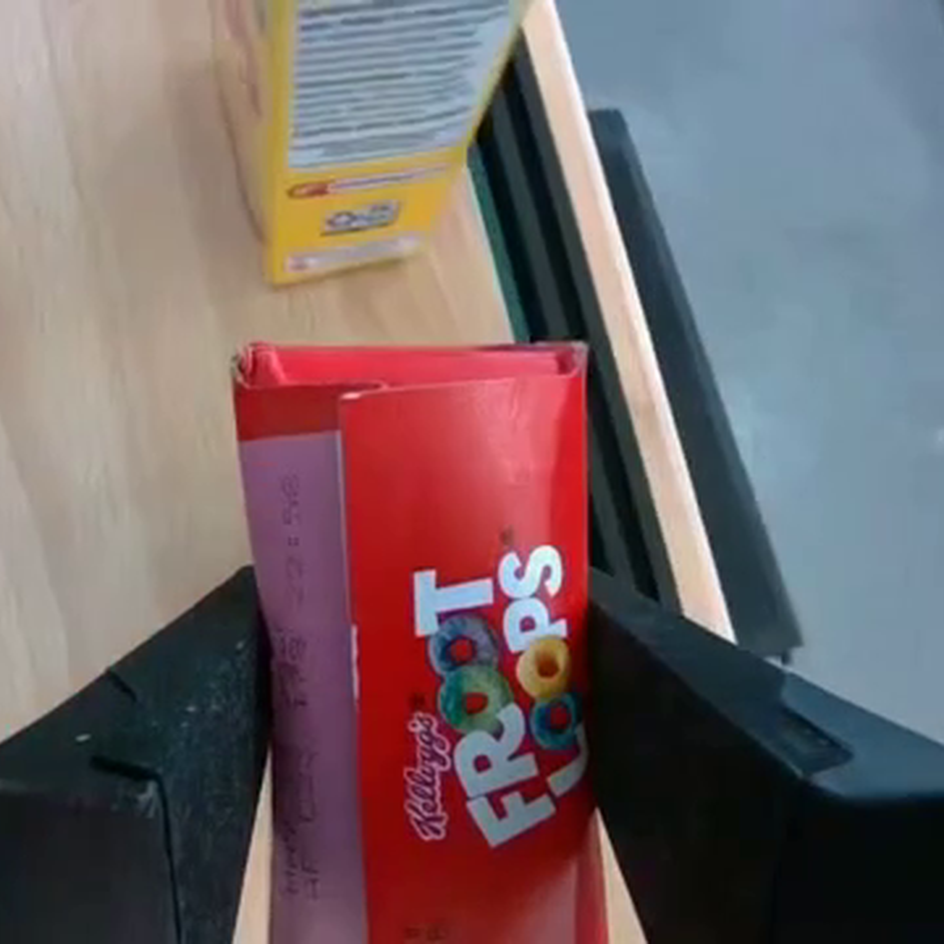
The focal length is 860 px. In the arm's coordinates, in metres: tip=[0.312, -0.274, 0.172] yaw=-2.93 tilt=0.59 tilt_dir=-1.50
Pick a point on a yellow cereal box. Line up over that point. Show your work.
Yellow cereal box: at (357, 77)
Where the gripper would land: (438, 612)
Offset right in the picture ≈ -0.010 m
Offset up in the picture ≈ 0.088 m
Picture right, in the arm's axes = (cos(yaw), sin(yaw)) = (cos(-2.93), sin(-2.93)) = (-0.978, -0.210)
Picture up, in the arm's axes = (-sin(yaw), cos(yaw)) = (0.210, -0.978)
Move = offset right · picture right + offset up · picture up = -0.010 · (-0.978, -0.210) + 0.088 · (0.210, -0.978) = (0.028, -0.084) m
New position = tip + move = (0.312, -0.274) + (0.028, -0.084) = (0.340, -0.358) m
Length of the move = √(0.028² + (-0.084)²) = 0.089 m
Already lined up (within 0.02 m)? 0.089 ≥ 0.02, so no
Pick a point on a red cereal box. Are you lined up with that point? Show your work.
Red cereal box: at (410, 444)
Where the gripper would land: (438, 612)
Offset right in the picture ≈ -0.008 m
Offset up in the picture ≈ 0.016 m
Picture right, in the arm's axes = (cos(yaw), sin(yaw)) = (cos(-2.93), sin(-2.93)) = (-0.978, -0.210)
Picture up, in the arm's axes = (-sin(yaw), cos(yaw)) = (0.210, -0.978)
Move = offset right · picture right + offset up · picture up = -0.008 · (-0.978, -0.210) + 0.016 · (0.210, -0.978) = (0.011, -0.014) m
New position = tip + move = (0.312, -0.274) + (0.011, -0.014) = (0.323, -0.288) m
Length of the move = √(0.011² + (-0.014)²) = 0.018 m
Lined up (within 0.02 m)? 0.018 < 0.02, so yes
